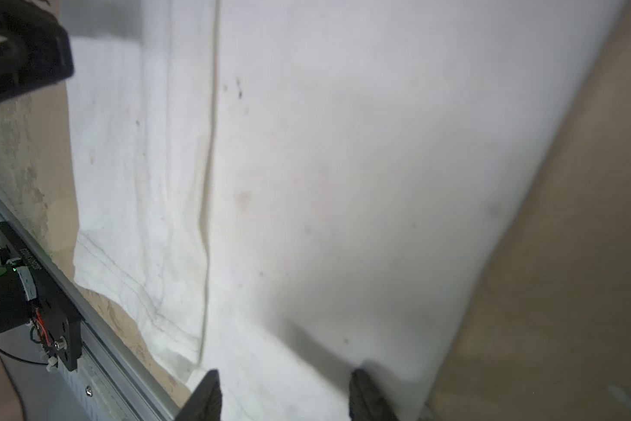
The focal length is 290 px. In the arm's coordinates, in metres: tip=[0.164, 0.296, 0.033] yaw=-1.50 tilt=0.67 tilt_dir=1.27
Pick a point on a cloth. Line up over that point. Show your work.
Cloth: pixel (395, 81)
Where the gripper would land: (313, 355)
Offset right in the image ≈ 0.024 m
Offset up in the image ≈ 0.087 m
Image right, in the arm's axes = (cos(yaw), sin(yaw)) = (cos(-1.50), sin(-1.50)) = (0.071, -0.997)
Image up, in the arm's axes = (-sin(yaw), cos(yaw)) = (0.997, 0.071)
Move = offset right · image right + offset up · image up = 0.024 · (0.071, -0.997) + 0.087 · (0.997, 0.071) = (0.088, -0.018) m
Goal = tip + move = (0.164, 0.296) + (0.088, -0.018) = (0.252, 0.278) m
Length of the move = √(0.088² + (-0.018)²) = 0.090 m
Lined up already (within 0.02 m)? 0.090 ≥ 0.02, so no
